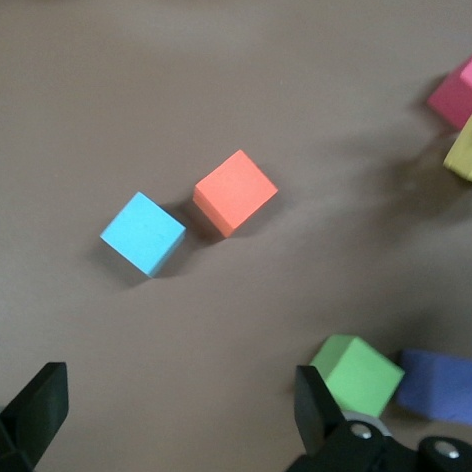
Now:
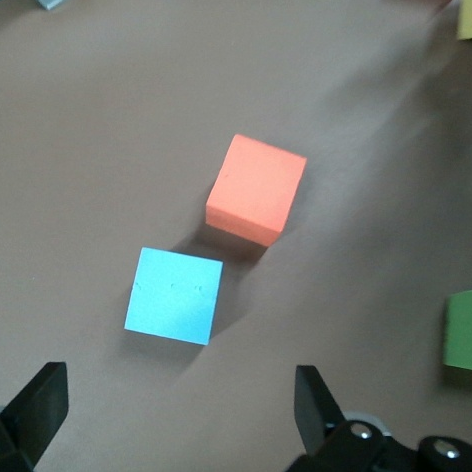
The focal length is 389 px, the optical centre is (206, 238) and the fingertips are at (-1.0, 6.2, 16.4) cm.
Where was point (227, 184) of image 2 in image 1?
[216, 179]
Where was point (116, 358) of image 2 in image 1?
[84, 257]
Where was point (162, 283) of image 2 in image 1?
[139, 221]
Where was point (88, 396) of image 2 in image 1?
[52, 272]
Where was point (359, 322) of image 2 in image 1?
[260, 320]
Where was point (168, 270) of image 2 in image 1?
[147, 215]
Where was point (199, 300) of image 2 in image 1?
[157, 244]
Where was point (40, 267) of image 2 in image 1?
[64, 170]
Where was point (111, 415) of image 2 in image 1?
[62, 293]
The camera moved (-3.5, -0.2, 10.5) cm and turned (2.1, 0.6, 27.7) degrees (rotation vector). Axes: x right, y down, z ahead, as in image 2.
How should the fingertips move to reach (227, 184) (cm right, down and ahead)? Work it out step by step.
In image 1: (216, 179)
Lens distortion: small
Without the rotation = (216, 179) rotated by (-2.1, -0.6, -27.7) degrees = (187, 196)
Disparity in x = 187 − 227 = -40 px
Pixels from centre = 187 − 206 = -19 px
Depth = (focal length × move right − pixels from centre × move ahead) ÷ disparity = (389 × (-3.5) − (-19) × 10.5) ÷ (-40) = (-1361.5 − (-199.5)) ÷ (-40) = -1162 ÷ (-40) = 29.1 cm
Right of the camera = (x − centre x) × depth ÷ focal length = (227 − 206) × 29.1 ÷ 389 = 1.6 cm
Down from the camera = (y − centre y) × depth ÷ focal length = (184 − 238) × 29.1 ÷ 389 = -4.0 cm
Offset = (right, down, depth) − fingertips = (1.6, -4.0, 29.1) − (-1.0, 6.2, 16.4) = (2.6, -10.2, 12.7) cm
Would closing now pinch that exact spot? no
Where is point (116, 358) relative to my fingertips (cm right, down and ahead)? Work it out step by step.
In image 1: (84, 257)
Lens distortion: small
Without the rotation = (84, 257) rotated by (-2.1, -0.6, -27.7) degrees = (105, 327)
Disparity in y = 327 − 358 = -31 px
Pixels from centre = 327 − 238 = 89 px
Depth = (focal length × move down − pixels from centre × move ahead) ÷ disparity = (389 × (-0.2) − 89 × 10.5) ÷ (-31) = (-77.8 − 934.5) ÷ (-31) = -1012.3 ÷ (-31) = 32.7 cm
Right of the camera = (x − centre x) × depth ÷ focal length = (116 − 206) × 32.7 ÷ 389 = -7.6 cm
Down from the camera = (y − centre y) × depth ÷ focal length = (358 − 238) × 32.7 ÷ 389 = 10.1 cm
Offset = (right, down, depth) − fingertips = (-7.6, 10.1, 32.7) − (-1.0, 6.2, 16.4) = (-6.6, 3.9, 16.3) cm
Would closing now pinch that exact spot? no
